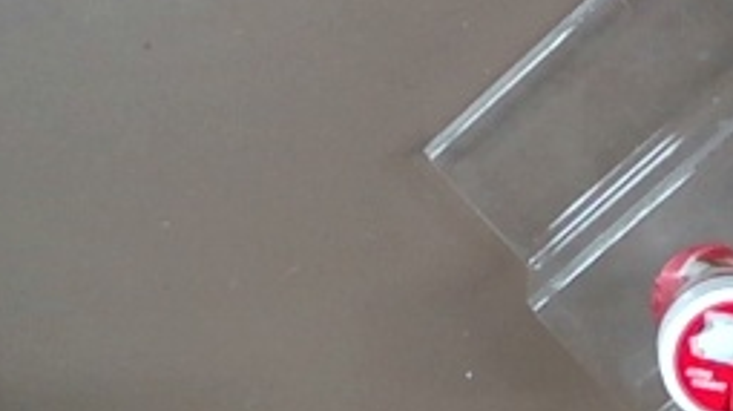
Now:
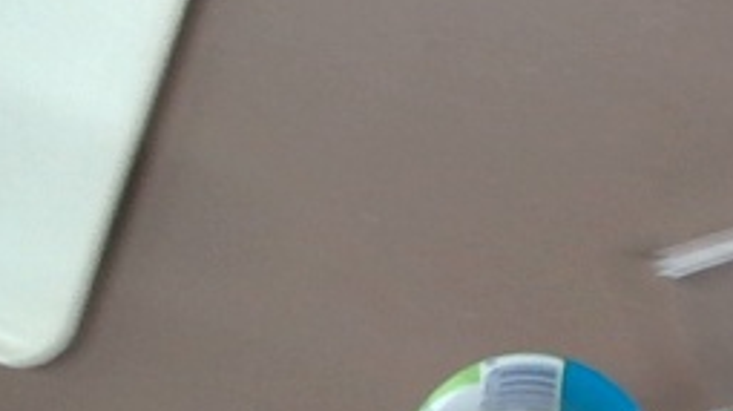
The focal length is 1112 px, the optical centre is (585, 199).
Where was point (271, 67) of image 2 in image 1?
[15, 129]
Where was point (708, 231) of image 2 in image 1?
[461, 103]
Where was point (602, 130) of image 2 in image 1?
[328, 56]
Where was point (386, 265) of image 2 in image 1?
[198, 259]
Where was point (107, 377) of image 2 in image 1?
out of view
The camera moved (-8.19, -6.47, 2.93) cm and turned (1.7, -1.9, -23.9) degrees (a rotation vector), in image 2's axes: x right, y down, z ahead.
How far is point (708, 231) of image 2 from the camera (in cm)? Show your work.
Match in image 1: (461, 103)
Lens distortion: small
Without the rotation = (461, 103) rotated by (-1.7, 1.9, 23.9) degrees = (540, 101)
Disparity in x = 540 - 708 = -168 px
Pixels from centre = 540 - 585 = -45 px
Depth = (focal length × move right - pixels from centre × move ahead) / disparity = (1112 × (-8.19) - (-45) × 2.93) / (-168) = (-9107.28 - (-131.85)) / (-168) = -8975.43 / (-168) = 53.4 cm
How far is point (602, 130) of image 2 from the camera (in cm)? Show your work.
Match in image 1: (328, 56)
Lens distortion: small
Without the rotation = (328, 56) rotated by (-1.7, 1.9, 23.9) degrees = (439, 6)
Disparity in x = 439 - 602 = -163 px
Pixels from centre = 439 - 585 = -146 px
Depth = (focal length × move right - pixels from centre × move ahead) / disparity = (1112 × (-8.19) - (-146) × 2.93) / (-163) = (-9107.28 - (-427.78)) / (-163) = -8679.5 / (-163) = 53.2 cm
